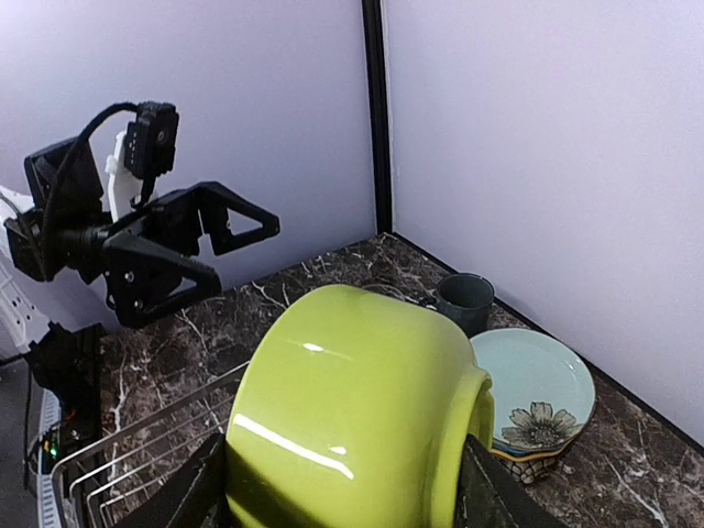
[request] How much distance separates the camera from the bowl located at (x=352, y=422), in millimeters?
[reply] 81mm
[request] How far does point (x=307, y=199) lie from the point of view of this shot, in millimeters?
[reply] 834mm
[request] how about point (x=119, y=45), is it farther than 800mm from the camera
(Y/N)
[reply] N
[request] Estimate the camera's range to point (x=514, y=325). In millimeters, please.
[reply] 604mm
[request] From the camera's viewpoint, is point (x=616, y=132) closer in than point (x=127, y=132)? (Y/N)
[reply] N
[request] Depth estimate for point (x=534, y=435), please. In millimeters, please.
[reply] 367mm
